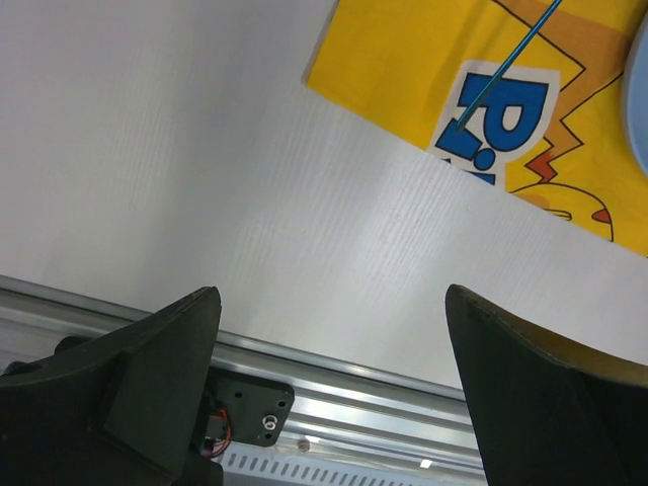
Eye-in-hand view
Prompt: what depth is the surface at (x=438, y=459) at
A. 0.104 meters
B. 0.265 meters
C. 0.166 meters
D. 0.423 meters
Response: D

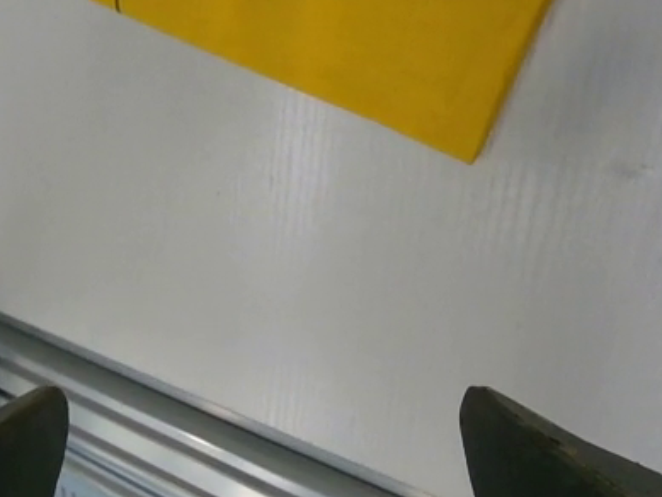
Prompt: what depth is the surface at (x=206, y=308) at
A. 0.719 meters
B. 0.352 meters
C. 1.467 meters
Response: B

